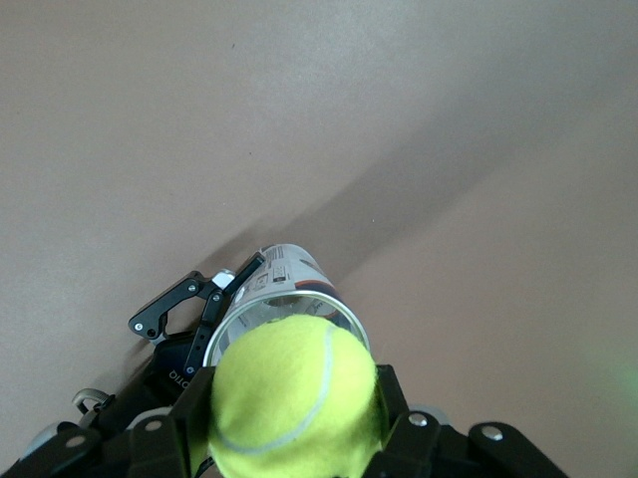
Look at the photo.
[request] Estimate how far from the lens the can at 281,289 is. Use mm. Just the number.
[reply] 192
[request] How far into the scene is the tennis ball at 293,396, counting from the camera in mm? Just the number.
[reply] 119
[request] What's the camera depth reading for the surface at 271,348 in mm? Just the number.
[reply] 132
[request] Tell me the distance from the viewpoint to the surface at 490,94. Use mm. Just the number.
[reply] 370
[request] For my depth test, please say which of the surface at 532,259 and the surface at 92,214 is the farther object.
[reply] surface at 532,259
[request] how far apart the tennis ball at 293,396 and the can at 281,289
Use mm. Just the number.
[reply] 77
